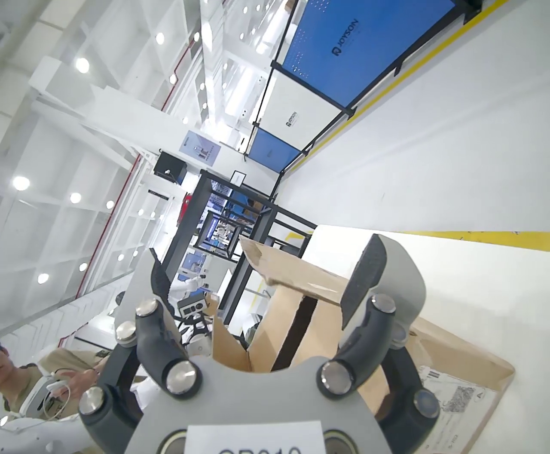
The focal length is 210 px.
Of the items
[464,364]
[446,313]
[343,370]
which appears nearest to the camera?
[343,370]

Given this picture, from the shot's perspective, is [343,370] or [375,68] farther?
[375,68]

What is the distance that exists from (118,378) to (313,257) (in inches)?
26.23

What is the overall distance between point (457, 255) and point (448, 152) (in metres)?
1.132

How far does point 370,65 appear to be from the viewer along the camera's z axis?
1.903 m

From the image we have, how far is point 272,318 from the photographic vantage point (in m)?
0.397

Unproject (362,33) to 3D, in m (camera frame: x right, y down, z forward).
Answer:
(0.804, -1.738, 1.635)

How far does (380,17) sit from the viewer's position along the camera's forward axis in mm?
1453

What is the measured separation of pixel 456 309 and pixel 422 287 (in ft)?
0.879

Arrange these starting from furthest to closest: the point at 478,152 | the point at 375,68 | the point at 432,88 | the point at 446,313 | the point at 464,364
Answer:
the point at 375,68
the point at 432,88
the point at 478,152
the point at 446,313
the point at 464,364

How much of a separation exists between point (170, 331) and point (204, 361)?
0.020m

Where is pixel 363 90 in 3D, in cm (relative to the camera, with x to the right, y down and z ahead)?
(105.9, -160.0, 221.6)

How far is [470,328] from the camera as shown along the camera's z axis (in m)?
0.236

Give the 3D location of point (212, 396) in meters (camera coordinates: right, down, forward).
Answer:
(-0.017, 0.047, 0.060)

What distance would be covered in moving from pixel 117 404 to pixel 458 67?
196.5 cm

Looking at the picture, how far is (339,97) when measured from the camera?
2460 mm

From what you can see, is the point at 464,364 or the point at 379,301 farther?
the point at 464,364

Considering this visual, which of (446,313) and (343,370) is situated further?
(446,313)

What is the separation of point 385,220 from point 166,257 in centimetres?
127.6

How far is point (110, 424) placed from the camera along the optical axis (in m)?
0.062

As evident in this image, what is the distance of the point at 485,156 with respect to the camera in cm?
85.1

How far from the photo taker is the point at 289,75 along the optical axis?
2.397 meters

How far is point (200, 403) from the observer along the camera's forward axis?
0.059m
